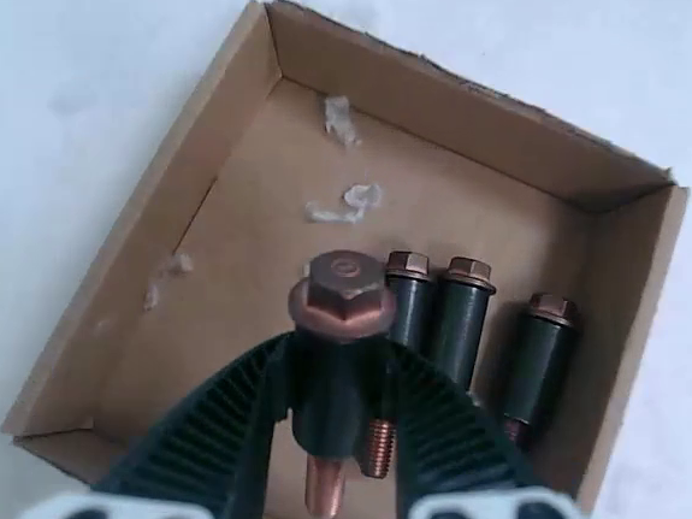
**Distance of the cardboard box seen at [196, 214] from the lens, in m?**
0.224 m

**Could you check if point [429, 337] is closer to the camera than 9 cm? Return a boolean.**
false

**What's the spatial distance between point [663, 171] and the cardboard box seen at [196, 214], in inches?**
7.0 in

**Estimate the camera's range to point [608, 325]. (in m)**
0.193 m

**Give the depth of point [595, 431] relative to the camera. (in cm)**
17.5 cm

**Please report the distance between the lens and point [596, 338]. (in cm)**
19.6 cm

